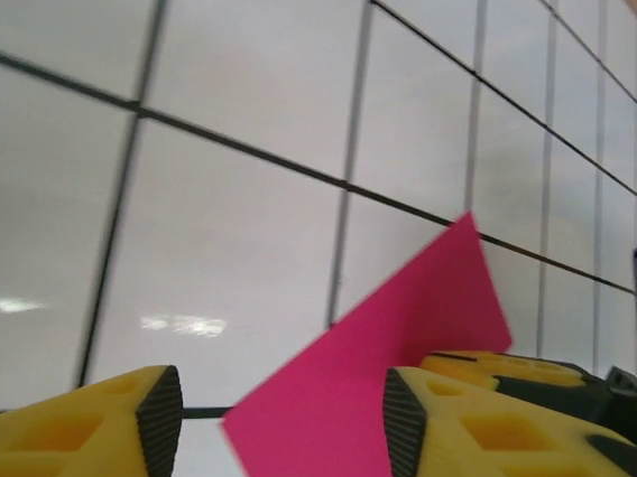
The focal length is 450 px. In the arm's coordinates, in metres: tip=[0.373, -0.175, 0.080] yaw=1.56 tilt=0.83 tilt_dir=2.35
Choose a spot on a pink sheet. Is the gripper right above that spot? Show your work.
Pink sheet: pixel (306, 430)
Spot straight below the gripper: (154, 342)
Error right in the picture ≈ 0.067 m
Error up in the picture ≈ -0.043 m
Picture right, in the arm's axes = (cos(yaw), sin(yaw)) = (cos(1.56), sin(1.56)) = (0.011, 1.000)
Picture up, in the arm's axes = (-sin(yaw), cos(yaw)) = (-1.000, 0.011)
Move = error right × picture right + error up × picture up = 0.067 × (0.011, 1.000) + (-0.043) × (-1.000, 0.011) = (0.044, 0.067) m
Goal = tip + move = (0.373, -0.175) + (0.044, 0.067) = (0.417, -0.108) m
Length of the move = √(0.044² + 0.067²) = 0.080 m
Lined up (within 0.02 m)? 0.080 ≥ 0.02, so no
